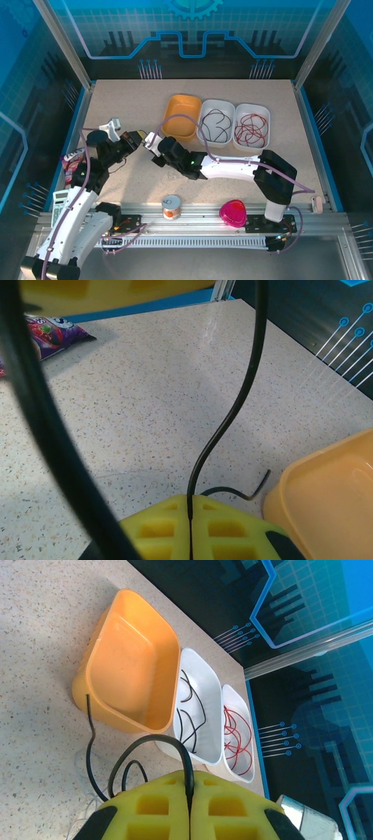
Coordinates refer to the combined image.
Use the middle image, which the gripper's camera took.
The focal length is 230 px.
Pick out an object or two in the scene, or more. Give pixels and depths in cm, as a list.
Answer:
- bench [145, 396]: 33.9 cm

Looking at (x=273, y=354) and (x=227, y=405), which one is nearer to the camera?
(x=227, y=405)

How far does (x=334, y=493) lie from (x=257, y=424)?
5.48 inches

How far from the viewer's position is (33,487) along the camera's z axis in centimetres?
23.3

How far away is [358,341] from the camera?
1.498 feet

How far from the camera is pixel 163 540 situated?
60 mm

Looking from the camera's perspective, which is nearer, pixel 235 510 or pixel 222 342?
pixel 235 510

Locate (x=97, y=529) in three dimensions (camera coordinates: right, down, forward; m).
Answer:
(-0.015, 0.018, 0.038)

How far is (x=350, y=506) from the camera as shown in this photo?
0.300m

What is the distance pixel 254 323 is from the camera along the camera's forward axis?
0.552 metres

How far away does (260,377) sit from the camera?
1.410 ft

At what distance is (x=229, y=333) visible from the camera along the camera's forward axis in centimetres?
49.9

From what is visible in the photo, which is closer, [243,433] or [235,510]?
[235,510]

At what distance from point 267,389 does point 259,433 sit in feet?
0.358

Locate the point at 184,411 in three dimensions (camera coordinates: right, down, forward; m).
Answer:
(-0.004, -0.015, 0.339)

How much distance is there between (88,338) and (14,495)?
0.269 meters

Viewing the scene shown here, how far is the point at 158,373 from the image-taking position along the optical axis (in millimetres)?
374
